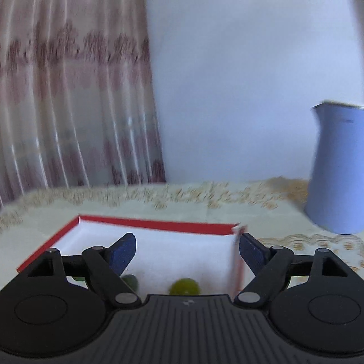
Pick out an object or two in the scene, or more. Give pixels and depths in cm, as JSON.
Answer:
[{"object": "tray", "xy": [156, 222], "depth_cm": 34.4}, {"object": "blue kettle", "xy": [349, 168], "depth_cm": 26.0}]

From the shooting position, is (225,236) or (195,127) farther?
(195,127)

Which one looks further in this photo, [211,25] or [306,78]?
[211,25]

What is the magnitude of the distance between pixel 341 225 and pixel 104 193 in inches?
22.50

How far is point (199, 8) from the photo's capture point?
0.812 metres

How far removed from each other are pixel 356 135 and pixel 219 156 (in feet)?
2.809

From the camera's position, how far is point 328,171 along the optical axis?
294 mm

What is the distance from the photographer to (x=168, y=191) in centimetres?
53.5

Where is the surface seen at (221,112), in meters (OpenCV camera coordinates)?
(0.195, -0.350, 0.992)

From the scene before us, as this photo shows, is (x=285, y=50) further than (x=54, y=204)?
Yes

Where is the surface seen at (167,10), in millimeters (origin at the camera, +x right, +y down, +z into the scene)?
(-96, -997, 909)

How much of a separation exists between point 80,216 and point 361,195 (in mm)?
531

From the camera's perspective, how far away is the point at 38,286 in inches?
2.07

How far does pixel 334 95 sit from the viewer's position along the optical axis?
649 mm

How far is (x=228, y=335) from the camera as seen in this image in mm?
40

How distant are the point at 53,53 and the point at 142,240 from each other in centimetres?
96.6

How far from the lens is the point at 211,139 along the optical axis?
1081 mm

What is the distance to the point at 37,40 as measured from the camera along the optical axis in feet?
1.936
